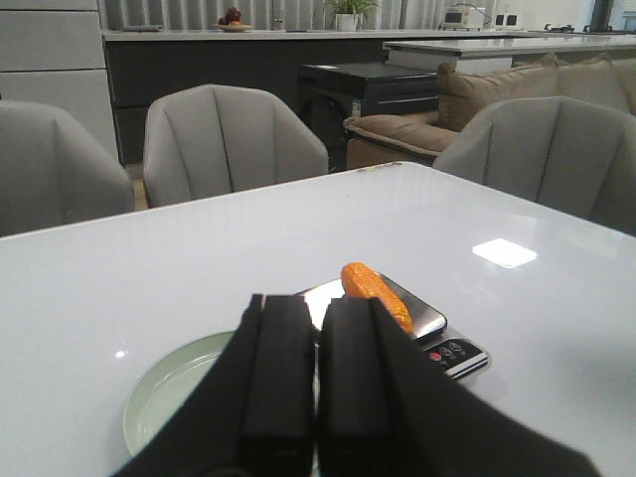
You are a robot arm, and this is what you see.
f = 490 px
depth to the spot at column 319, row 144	130.3 cm
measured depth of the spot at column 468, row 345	51.9 cm
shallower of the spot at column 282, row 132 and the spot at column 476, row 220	the spot at column 476, row 220
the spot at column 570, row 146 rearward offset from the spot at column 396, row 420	109.7 cm
